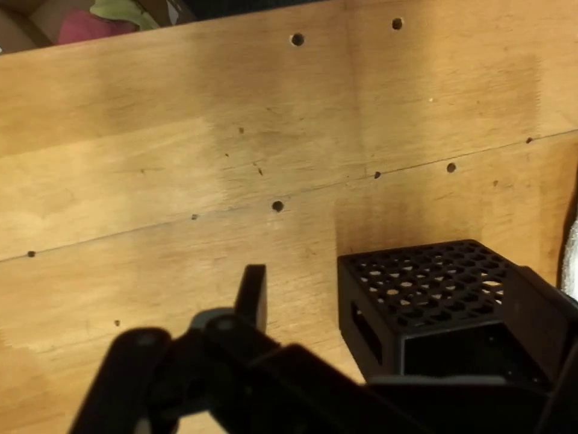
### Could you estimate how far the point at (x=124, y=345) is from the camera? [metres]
Estimated at 0.105m.

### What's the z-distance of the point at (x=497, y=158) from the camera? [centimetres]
It's about 39.9cm away.

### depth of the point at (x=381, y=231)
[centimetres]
40.2cm.

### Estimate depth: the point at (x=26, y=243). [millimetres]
About 356mm.

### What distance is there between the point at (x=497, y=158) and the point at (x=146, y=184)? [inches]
12.2in or so.

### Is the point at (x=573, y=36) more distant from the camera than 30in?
No

